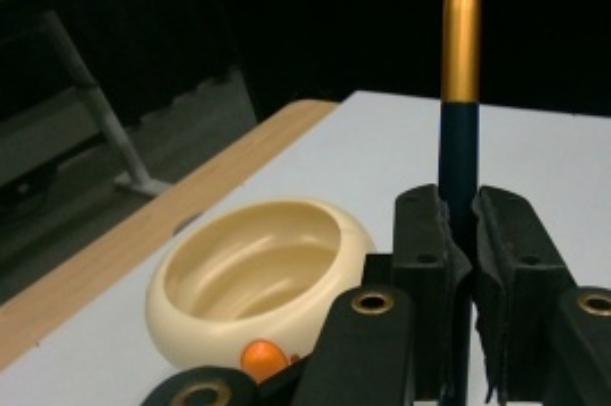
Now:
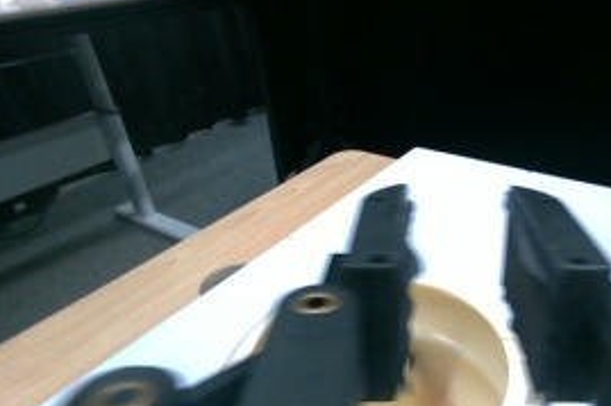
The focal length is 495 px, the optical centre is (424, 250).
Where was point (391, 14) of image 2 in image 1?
out of view
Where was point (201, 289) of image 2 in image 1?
[173, 235]
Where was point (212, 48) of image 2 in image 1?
[182, 7]
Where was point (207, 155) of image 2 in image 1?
[194, 118]
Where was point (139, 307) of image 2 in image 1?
[124, 254]
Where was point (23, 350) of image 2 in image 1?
[36, 296]
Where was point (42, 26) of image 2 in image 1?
[7, 7]
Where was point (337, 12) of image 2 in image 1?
out of view
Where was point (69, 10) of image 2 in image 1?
out of view
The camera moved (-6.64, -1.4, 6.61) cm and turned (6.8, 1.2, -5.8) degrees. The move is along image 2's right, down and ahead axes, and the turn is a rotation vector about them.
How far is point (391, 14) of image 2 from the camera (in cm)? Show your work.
In image 1: out of view, so can't triangulate
Estimated depth ≈ 106.1 cm
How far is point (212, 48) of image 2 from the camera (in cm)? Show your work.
In image 1: (182, 7)
Lens distortion: small
With the camera's turn undone = (182, 7) rotated by (-6.8, -1.2, 5.8) degrees = (204, 52)
Shift in x = 204 - 212 = -8 px, too small to triangulate
Estimated depth ≈ 229.8 cm
